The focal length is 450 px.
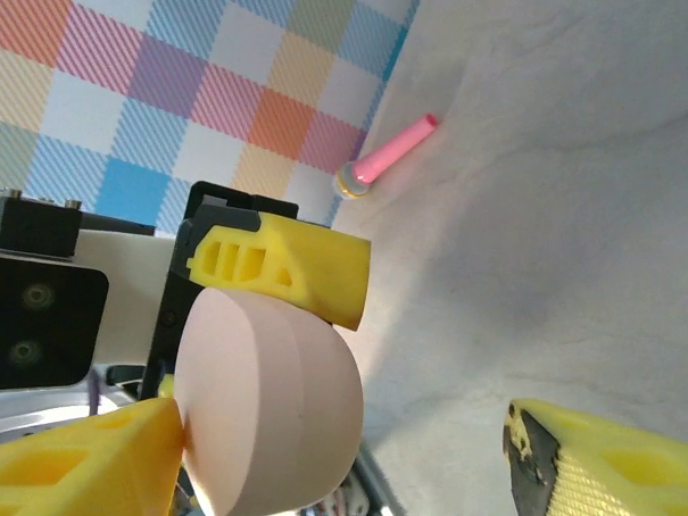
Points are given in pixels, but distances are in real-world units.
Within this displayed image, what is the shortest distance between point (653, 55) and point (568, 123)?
7.0 cm

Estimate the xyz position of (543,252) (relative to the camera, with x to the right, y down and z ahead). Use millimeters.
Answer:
(159, -4, 358)

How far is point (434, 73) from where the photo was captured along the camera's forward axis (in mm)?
568

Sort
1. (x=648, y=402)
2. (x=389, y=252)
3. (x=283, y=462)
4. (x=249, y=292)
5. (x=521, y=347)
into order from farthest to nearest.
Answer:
(x=389, y=252) > (x=521, y=347) > (x=648, y=402) > (x=249, y=292) > (x=283, y=462)

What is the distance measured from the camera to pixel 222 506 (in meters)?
0.075

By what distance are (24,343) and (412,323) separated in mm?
387

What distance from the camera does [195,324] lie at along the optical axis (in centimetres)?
10.4

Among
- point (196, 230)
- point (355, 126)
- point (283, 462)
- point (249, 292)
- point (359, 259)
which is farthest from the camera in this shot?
point (355, 126)

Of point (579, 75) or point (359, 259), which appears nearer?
point (359, 259)

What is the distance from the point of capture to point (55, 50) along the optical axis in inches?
22.03

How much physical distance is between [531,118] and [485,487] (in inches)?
12.42

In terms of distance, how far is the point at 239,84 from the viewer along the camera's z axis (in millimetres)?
655

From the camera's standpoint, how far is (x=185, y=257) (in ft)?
0.487

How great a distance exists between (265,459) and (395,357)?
1.413 ft

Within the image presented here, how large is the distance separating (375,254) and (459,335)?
19.4 cm

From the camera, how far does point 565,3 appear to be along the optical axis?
15.88 inches

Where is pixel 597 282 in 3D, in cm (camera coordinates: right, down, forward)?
(17.7, 1.7, 31.2)

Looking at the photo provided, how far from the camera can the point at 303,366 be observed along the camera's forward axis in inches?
3.06

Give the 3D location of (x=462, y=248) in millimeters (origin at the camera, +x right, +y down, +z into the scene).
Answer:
(116, -9, 441)

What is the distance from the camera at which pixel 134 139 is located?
0.627 m

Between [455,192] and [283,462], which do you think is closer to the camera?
[283,462]

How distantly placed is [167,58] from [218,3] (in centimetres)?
10.4

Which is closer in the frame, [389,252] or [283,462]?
[283,462]
